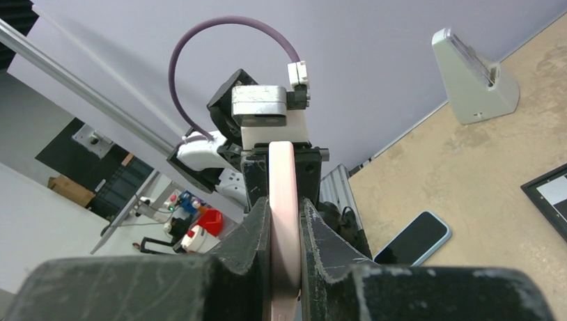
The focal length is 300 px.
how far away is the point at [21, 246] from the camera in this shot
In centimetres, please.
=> 229.5cm.
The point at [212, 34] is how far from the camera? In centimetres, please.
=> 74.8cm.
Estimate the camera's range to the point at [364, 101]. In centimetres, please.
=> 78.6cm.
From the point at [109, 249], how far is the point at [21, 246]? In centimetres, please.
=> 62.2cm.
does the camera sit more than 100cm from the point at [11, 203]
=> Yes.
